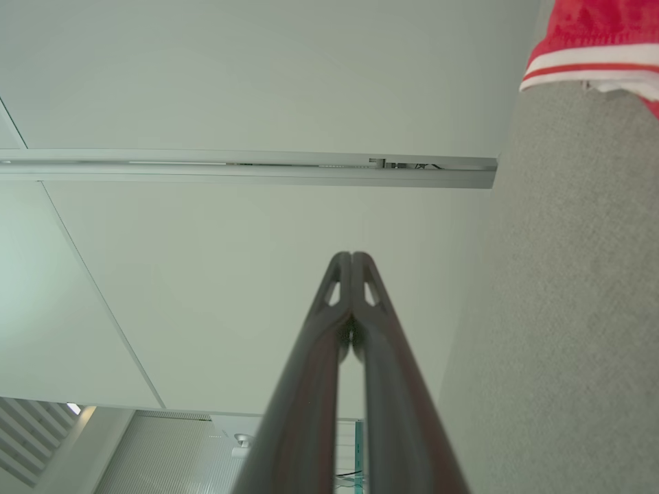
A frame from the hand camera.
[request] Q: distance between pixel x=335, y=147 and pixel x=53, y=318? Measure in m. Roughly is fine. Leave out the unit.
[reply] 1.13
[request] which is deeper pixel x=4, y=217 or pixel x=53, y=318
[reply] pixel x=53, y=318
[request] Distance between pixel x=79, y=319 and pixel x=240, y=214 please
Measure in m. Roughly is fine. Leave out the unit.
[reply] 0.75
